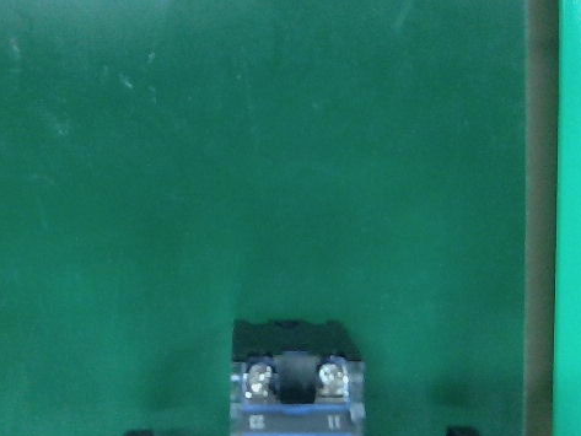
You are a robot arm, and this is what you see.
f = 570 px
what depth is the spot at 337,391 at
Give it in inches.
5.3 in

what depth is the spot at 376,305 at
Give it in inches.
6.0 in

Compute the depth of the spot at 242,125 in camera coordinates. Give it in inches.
5.7 in

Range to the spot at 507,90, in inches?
5.9 in

